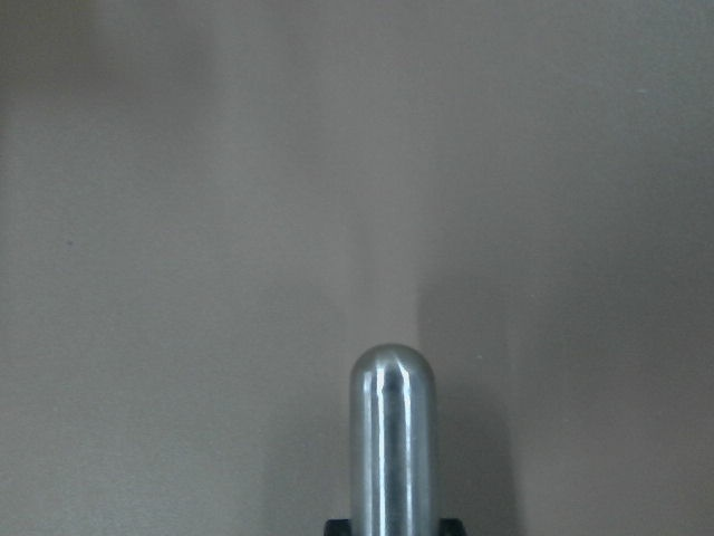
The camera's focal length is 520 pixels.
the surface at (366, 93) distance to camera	18.8 centimetres
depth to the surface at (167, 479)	18.6 centimetres
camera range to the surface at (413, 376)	14.1 centimetres
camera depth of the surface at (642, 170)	18.3 centimetres
